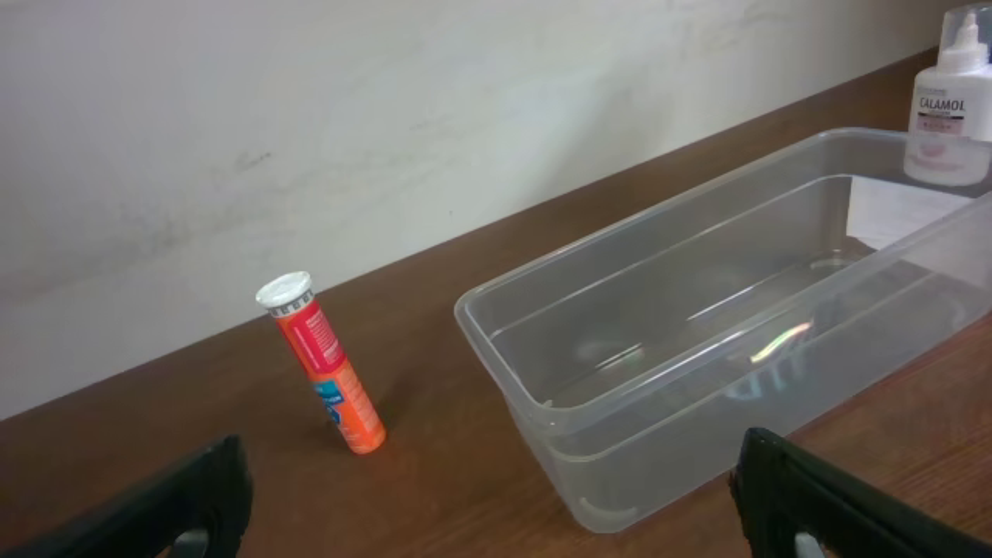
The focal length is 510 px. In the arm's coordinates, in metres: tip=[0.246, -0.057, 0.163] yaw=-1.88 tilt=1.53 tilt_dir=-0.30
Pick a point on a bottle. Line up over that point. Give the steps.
Bottle: pixel (949, 161)
Going straight down, the gripper lands: below the picture
Gap right in the picture ≈ 0.268 m
Gap up in the picture ≈ 0.239 m
Picture right, in the arm's axes = (cos(yaw), sin(yaw)) = (cos(-1.88), sin(-1.88)) = (-0.304, -0.953)
Picture up, in the arm's axes = (-sin(yaw), cos(yaw)) = (0.953, -0.304)
Move = gap right × picture right + gap up × picture up = 0.268 × (-0.304, -0.953) + 0.239 × (0.953, -0.304) = (0.146, -0.328) m
Goal = tip + move = (0.246, -0.057) + (0.146, -0.328) = (0.392, -0.385) m
Distance to move = √(0.146² + (-0.328)²) = 0.359 m
Already lined up (within 0.02 m)? 0.359 ≥ 0.02, so no
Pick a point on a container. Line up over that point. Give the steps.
Container: pixel (718, 316)
Going straight down, the gripper lands: below the picture
Gap right in the picture ≈ 0.126 m
Gap up in the picture ≈ 0.249 m
Picture right, in the arm's axes = (cos(yaw), sin(yaw)) = (cos(-1.88), sin(-1.88)) = (-0.304, -0.953)
Picture up, in the arm's axes = (-sin(yaw), cos(yaw)) = (0.953, -0.304)
Move = gap right × picture right + gap up × picture up = 0.126 × (-0.304, -0.953) + 0.249 × (0.953, -0.304) = (0.199, -0.196) m
Goal = tip + move = (0.246, -0.057) + (0.199, -0.196) = (0.445, -0.253) m
Distance to move = √(0.199² + (-0.196)²) = 0.279 m
Already lined up (within 0.02 m)? 0.279 ≥ 0.02, so no
